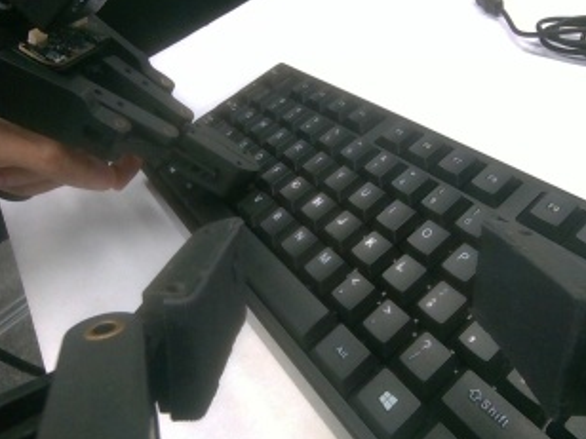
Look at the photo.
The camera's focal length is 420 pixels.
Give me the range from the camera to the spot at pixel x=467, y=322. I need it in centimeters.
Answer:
14.3 cm
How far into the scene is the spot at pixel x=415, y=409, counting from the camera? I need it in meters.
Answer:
0.129 m
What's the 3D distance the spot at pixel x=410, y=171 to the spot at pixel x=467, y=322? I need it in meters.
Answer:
0.078 m
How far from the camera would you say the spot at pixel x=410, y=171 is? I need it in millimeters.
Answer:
193 mm
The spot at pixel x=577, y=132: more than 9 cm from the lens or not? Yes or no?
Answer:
yes
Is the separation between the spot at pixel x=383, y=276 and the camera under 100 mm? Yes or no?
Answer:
no
